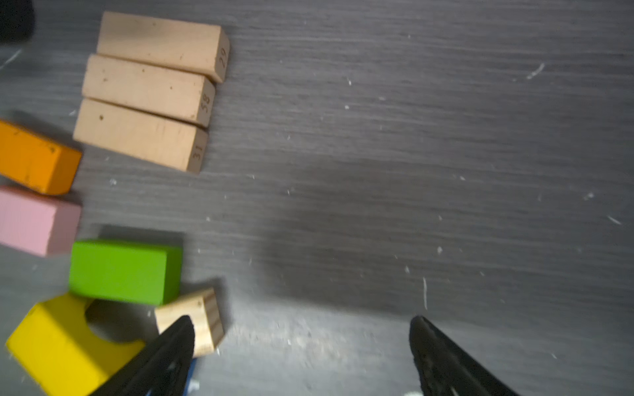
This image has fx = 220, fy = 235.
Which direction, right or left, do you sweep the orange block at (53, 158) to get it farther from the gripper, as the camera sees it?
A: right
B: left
B
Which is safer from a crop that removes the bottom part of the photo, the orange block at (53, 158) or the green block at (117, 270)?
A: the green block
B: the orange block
B
